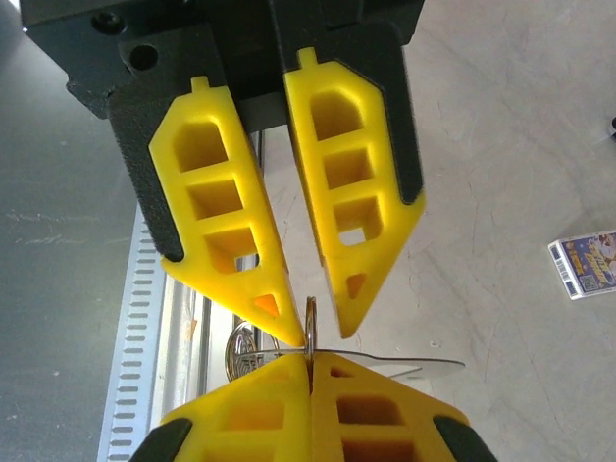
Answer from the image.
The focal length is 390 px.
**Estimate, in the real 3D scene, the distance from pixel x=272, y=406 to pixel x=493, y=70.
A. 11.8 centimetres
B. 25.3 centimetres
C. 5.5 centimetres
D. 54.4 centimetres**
D

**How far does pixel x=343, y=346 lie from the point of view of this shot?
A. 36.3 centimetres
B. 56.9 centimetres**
A

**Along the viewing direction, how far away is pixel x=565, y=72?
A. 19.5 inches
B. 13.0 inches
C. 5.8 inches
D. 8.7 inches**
A

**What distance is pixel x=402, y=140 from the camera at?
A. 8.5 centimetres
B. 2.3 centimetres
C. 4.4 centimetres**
A

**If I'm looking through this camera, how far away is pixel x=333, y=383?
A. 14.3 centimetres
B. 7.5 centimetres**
B

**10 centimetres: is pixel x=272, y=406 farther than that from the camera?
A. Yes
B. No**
B

